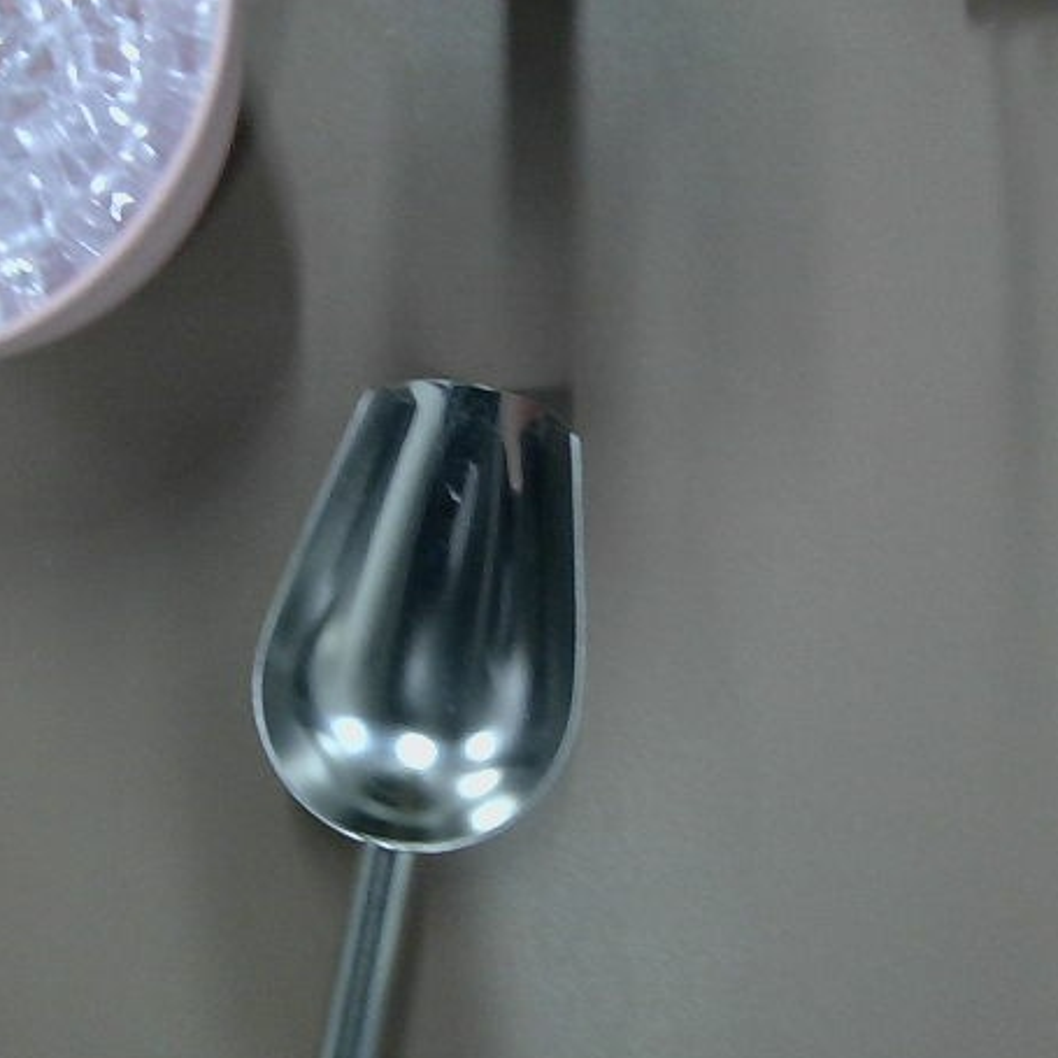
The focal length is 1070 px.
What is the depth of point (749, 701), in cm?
35.9
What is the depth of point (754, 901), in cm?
36.1
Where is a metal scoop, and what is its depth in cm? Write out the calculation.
Pixel: (419, 652)
Edges: (266, 746), (568, 746)
Span in pixels = 568 - 266 = 302 px
Physical span ~ 9.2 cm
Distance from the camera = focal length * physical span / span in pixels = 1070 * 9.2 / 302 = 32.6 cm
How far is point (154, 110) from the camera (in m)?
0.31
